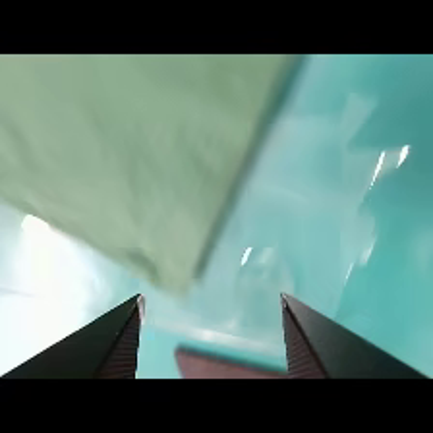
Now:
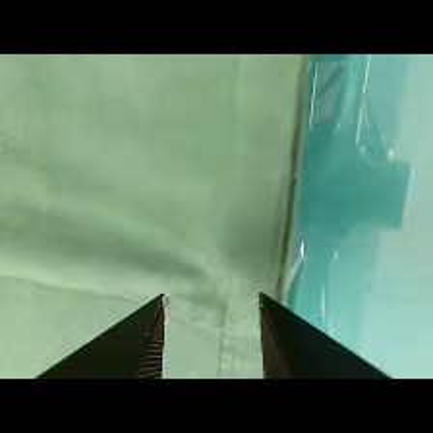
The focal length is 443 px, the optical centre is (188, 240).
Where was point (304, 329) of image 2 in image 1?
on the gripper
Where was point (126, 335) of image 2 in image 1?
on the gripper
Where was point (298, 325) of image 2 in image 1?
on the gripper
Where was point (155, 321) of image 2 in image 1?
on the gripper
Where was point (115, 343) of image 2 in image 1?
on the gripper
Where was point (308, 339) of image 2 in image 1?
on the gripper
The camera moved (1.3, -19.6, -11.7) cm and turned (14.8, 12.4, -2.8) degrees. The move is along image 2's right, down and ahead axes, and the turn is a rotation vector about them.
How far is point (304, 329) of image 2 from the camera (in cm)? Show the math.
Same point in image 1: it moves with the camera, so can't triangulate
Depth ≈ 13.3 cm
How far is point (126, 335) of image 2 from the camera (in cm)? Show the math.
Same point in image 1: it moves with the camera, so can't triangulate
Depth ≈ 12.7 cm
